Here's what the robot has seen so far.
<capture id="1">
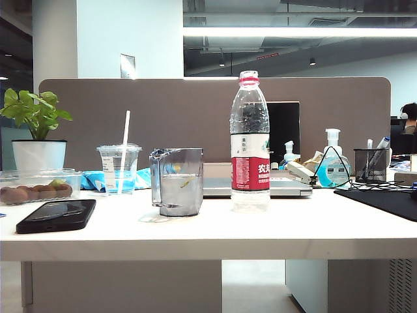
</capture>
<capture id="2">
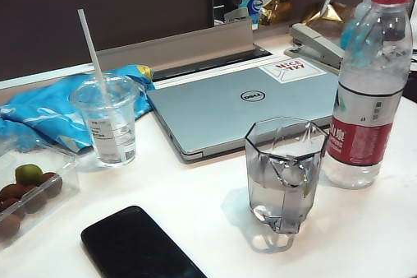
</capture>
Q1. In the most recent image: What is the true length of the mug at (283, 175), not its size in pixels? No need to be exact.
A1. 117 millimeters.

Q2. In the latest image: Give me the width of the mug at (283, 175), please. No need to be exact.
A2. 71 millimeters.

